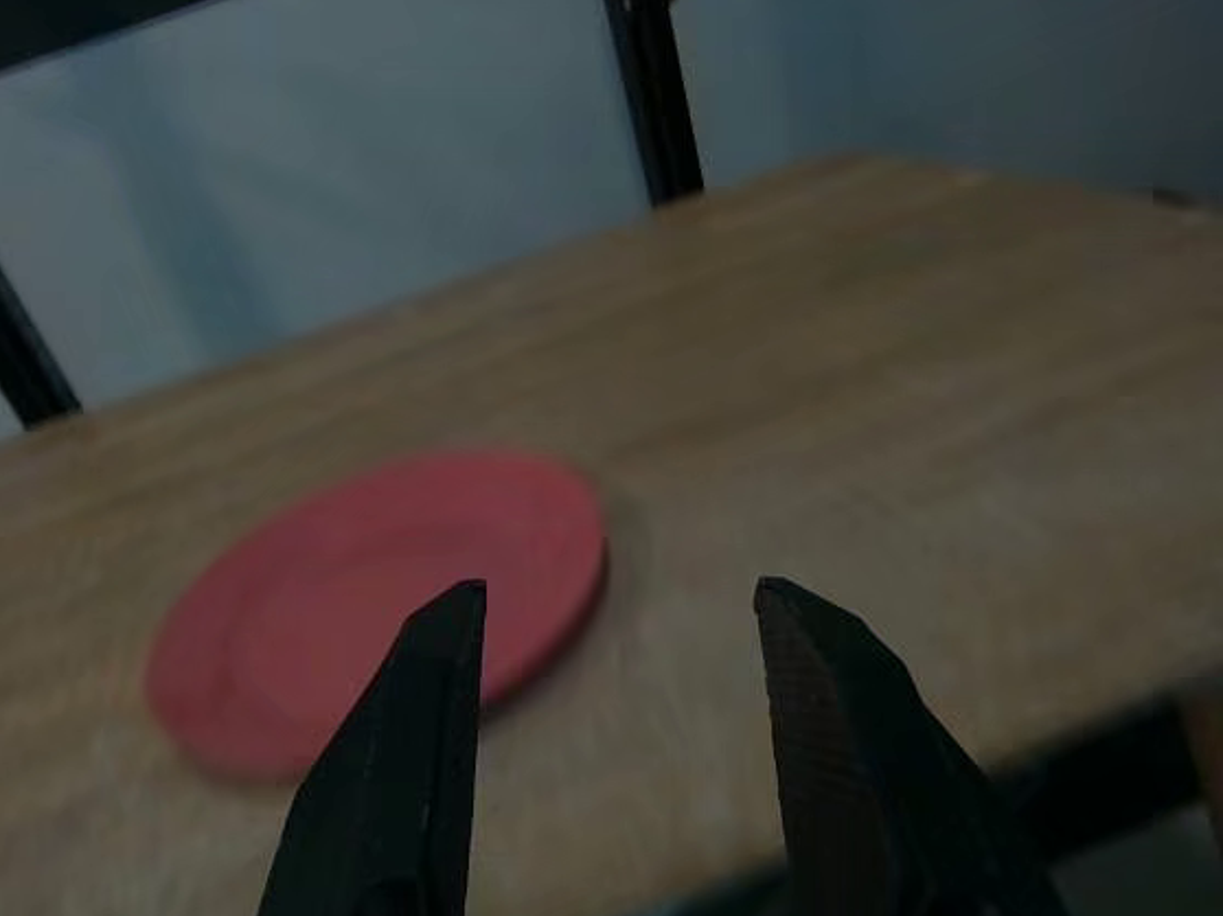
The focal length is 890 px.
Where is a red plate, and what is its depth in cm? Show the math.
Position in the image: (270, 645)
Endpoints: (147, 695), (599, 522)
Size in pixels = sqrt((599 - 147)**2 + (695 - 522)**2) = 484 px
Actual size ~ 17.7 cm
Depth = focal length * actual size / size in pixels = 890 * 17.7 / 484 = 32.5 cm
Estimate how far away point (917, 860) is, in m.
0.065
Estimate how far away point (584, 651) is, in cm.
27.7
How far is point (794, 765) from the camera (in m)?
0.091
